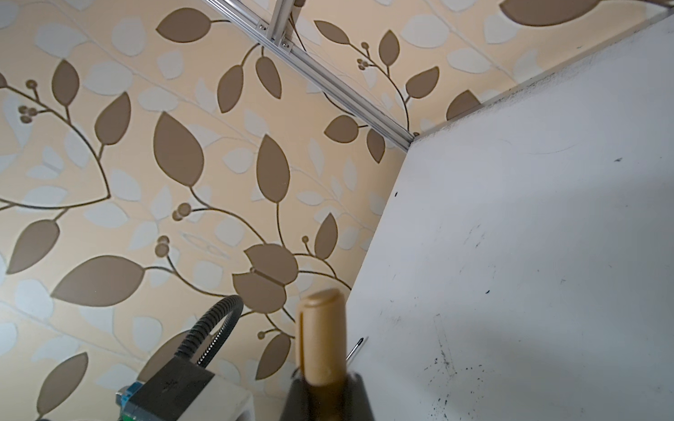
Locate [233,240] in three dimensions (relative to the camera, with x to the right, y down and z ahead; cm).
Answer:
(-23.7, 6.6, 68.6)

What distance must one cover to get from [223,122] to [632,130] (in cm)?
68.9

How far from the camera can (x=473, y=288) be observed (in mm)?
415

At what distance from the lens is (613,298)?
0.917 ft

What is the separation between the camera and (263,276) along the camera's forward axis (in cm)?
70.5

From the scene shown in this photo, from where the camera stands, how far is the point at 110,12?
63.0cm

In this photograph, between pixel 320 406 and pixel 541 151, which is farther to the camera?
pixel 541 151

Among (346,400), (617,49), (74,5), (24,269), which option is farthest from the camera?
(74,5)

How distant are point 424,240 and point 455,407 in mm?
262

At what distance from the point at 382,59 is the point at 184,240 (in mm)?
562

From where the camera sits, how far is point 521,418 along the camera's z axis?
11.50 inches

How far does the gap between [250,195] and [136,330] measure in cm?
35.5

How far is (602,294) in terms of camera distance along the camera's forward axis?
0.288 meters

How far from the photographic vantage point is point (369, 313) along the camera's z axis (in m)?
0.598

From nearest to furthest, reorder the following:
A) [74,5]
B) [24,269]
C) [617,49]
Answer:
[617,49] < [24,269] < [74,5]

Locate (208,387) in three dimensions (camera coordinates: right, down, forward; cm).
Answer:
(-5.8, 7.5, 13.2)

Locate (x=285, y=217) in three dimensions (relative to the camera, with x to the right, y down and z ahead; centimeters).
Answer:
(-12.6, 1.8, 73.7)

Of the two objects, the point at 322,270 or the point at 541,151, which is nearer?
the point at 541,151

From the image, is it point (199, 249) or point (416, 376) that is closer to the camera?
point (416, 376)

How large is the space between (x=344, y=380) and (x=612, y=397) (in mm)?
286

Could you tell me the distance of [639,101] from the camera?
35.1cm

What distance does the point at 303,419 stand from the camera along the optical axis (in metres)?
0.071

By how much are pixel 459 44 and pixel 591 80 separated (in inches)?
8.41
